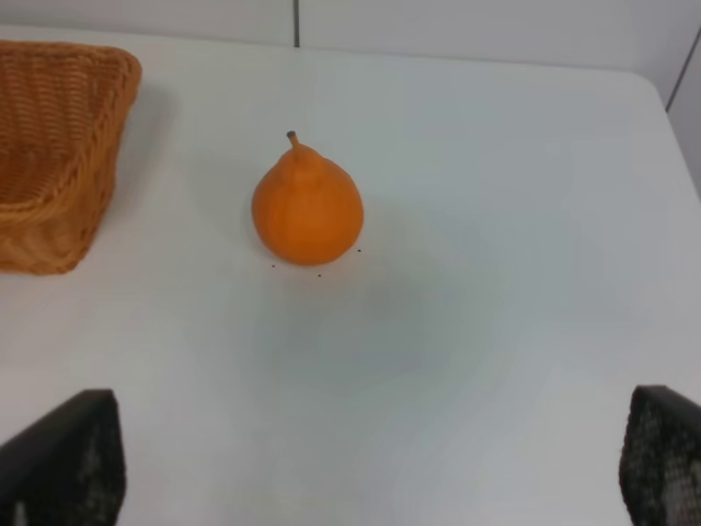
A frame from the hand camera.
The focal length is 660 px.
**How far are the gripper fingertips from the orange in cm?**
33.6

